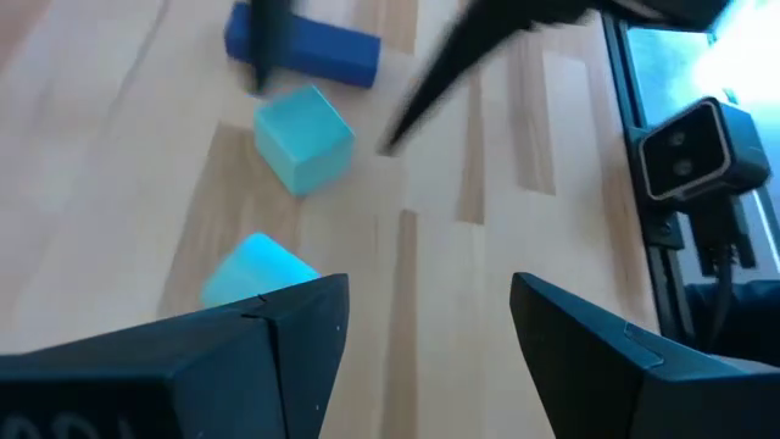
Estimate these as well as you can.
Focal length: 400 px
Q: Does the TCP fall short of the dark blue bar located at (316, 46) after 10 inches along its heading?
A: No.
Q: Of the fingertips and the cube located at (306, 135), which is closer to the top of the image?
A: The cube located at (306, 135).
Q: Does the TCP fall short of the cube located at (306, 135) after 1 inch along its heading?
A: Yes.
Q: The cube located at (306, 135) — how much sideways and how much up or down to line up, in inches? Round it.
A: left 2, up 1
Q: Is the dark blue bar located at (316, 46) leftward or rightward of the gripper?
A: left
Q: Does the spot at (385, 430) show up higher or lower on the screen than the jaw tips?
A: Lower.
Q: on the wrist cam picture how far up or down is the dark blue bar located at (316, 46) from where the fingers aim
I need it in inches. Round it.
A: up 3
